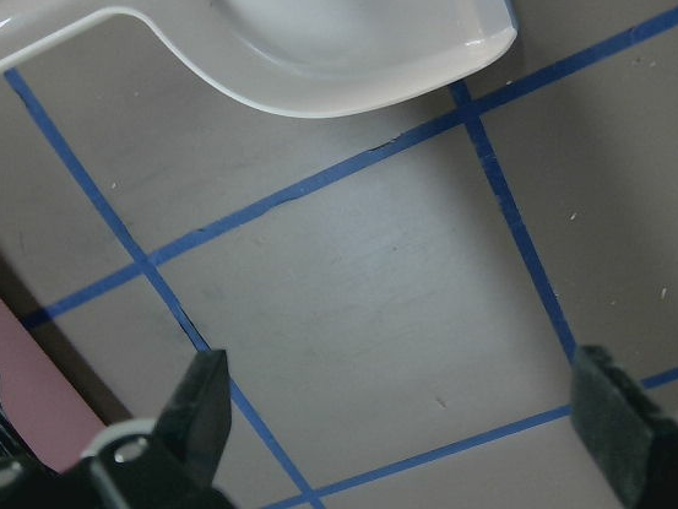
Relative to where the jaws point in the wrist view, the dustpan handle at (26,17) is 0.10 m up.
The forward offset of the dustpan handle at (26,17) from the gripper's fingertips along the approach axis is 0.12 m.
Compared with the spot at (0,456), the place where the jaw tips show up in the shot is higher.
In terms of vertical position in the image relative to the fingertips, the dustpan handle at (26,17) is further up.
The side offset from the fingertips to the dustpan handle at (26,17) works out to 0.17 m left.
